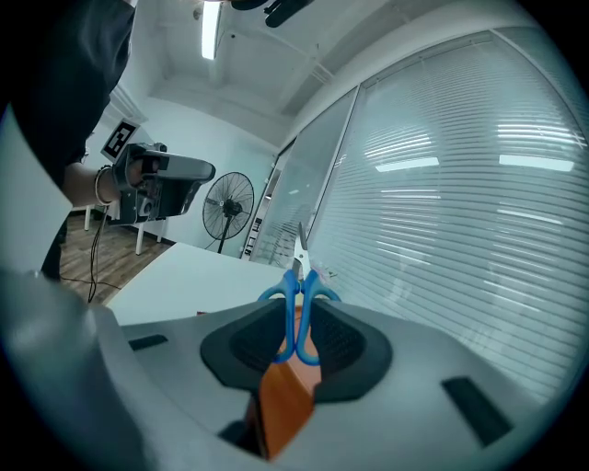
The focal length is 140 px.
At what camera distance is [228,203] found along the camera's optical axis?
1.44m

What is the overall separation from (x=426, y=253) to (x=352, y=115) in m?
0.98

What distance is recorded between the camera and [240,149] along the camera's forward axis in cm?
216.6

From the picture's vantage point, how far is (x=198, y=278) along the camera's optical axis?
38.4cm

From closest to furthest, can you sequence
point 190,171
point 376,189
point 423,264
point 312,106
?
point 190,171 → point 423,264 → point 376,189 → point 312,106

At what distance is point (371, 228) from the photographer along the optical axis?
18.38 inches

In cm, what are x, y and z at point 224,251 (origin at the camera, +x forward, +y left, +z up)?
(231.0, 134.8, -32.4)

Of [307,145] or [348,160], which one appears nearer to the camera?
[348,160]

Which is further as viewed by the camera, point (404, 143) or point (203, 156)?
point (203, 156)

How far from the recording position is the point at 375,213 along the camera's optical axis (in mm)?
466

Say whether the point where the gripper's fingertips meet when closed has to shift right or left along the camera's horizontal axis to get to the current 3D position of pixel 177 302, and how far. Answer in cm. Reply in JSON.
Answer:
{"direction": "left", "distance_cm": 27.7}

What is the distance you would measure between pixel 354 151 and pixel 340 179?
180 millimetres

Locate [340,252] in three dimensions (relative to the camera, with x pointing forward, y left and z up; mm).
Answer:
(558, -172, -78)

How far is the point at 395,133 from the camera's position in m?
0.45

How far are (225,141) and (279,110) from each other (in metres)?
1.29

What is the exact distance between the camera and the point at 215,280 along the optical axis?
43.3 cm

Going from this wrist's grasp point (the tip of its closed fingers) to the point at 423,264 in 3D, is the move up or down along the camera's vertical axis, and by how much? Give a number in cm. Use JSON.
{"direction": "down", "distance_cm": 2.8}

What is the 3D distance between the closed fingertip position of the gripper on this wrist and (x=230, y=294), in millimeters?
382

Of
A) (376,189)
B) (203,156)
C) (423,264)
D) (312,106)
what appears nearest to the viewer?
(423,264)

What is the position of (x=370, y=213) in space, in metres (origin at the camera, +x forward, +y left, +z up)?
(0.485, -0.266, 0.074)

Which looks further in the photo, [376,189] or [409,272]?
[376,189]

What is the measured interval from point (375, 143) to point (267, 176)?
7.392 feet

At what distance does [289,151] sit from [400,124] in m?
1.99

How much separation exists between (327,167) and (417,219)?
629mm

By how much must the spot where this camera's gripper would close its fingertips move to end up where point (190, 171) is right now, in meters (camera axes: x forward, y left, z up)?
(0.049, 0.146, 0.140)

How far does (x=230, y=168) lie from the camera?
2158 mm

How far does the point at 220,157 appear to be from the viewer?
203.8cm
